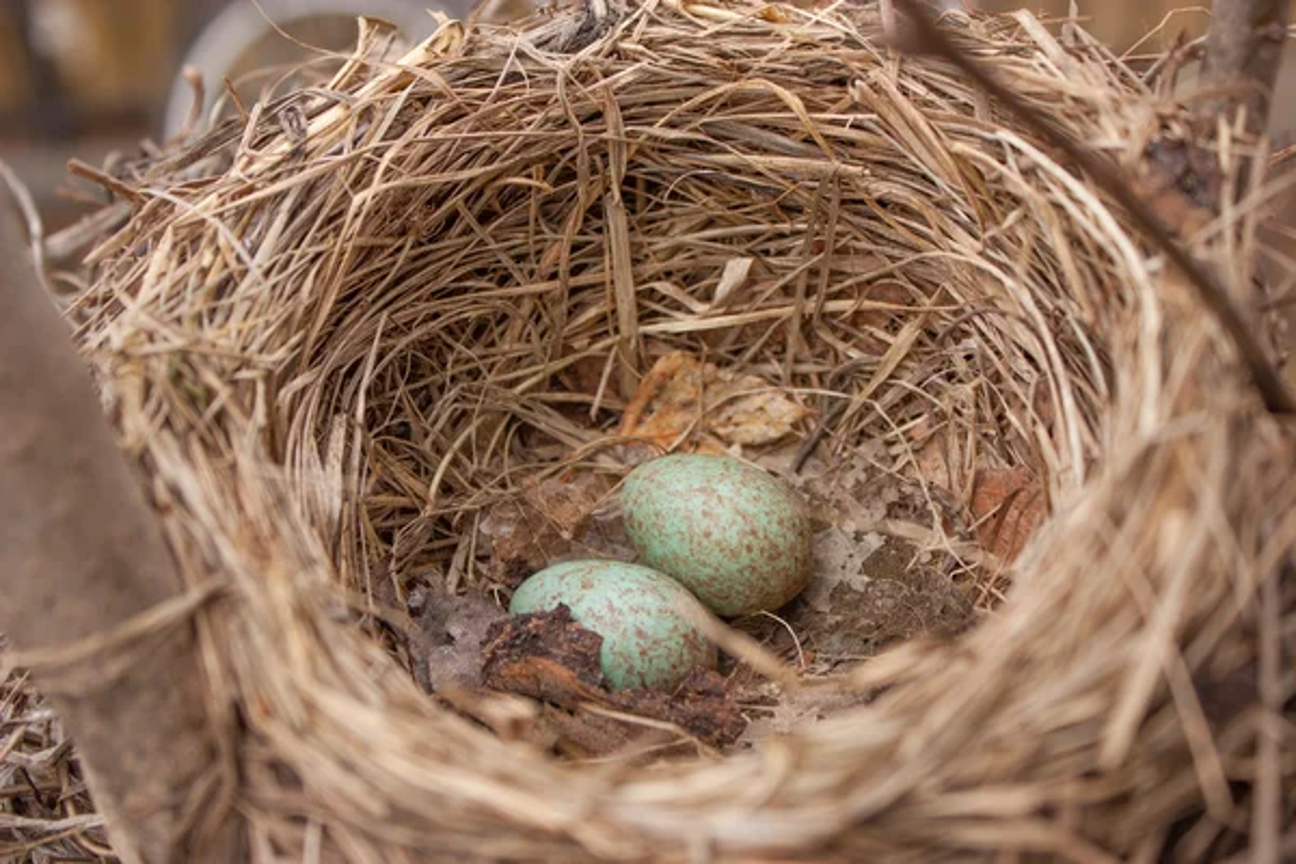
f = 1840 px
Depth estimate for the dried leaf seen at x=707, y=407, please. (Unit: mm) The camera sees the dried leaf seen at x=707, y=407 at a depth of 304 millimeters.
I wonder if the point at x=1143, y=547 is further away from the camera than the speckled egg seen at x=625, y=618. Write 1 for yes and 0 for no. 0
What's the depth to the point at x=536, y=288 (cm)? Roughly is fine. In camera coordinates, the point at x=536, y=288 has a depth of 29 centimeters.
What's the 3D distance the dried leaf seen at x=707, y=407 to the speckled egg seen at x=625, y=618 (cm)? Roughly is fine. The distance from the dried leaf seen at x=707, y=407 to the speckled egg seen at x=625, y=618 is 6 centimeters.
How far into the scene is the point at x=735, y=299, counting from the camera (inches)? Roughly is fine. The point at x=735, y=299 appears at a camera distance of 12 inches.
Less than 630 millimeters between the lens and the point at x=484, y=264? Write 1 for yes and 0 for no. 1
